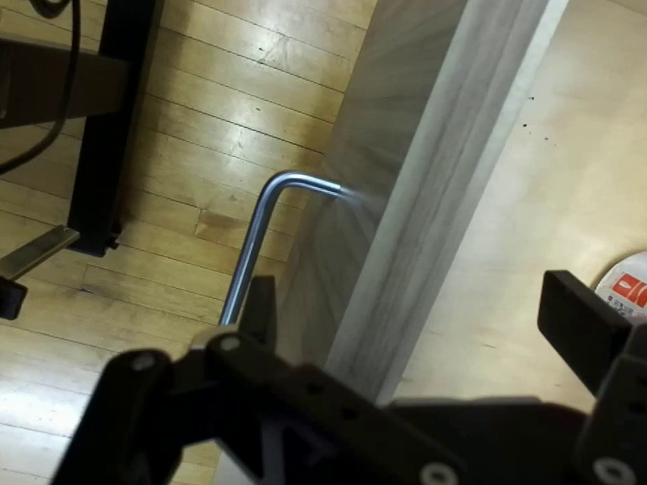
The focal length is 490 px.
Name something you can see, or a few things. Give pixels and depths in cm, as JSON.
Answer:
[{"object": "open drawer", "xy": [595, 175], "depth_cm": 25.5}]

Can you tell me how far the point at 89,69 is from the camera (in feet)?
2.086

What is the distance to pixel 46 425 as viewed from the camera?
103.8cm

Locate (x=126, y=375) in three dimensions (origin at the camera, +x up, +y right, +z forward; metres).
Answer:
(-0.028, -0.041, 0.103)

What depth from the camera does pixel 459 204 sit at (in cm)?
13.6

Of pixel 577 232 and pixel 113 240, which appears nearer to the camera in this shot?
pixel 577 232

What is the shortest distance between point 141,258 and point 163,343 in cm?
18.8

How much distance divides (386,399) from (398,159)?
0.074 m

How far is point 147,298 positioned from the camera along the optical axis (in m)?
0.990

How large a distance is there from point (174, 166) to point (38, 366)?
50.3 centimetres

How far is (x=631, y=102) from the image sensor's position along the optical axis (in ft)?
0.807

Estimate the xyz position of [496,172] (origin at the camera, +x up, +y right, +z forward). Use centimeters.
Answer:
(3.5, 8.7, 25.0)

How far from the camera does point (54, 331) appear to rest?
3.227 ft

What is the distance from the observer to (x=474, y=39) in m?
0.124

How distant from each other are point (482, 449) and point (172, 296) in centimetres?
97.3

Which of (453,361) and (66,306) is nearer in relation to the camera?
(453,361)

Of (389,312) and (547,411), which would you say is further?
(389,312)

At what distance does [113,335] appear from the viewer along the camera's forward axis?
1002mm
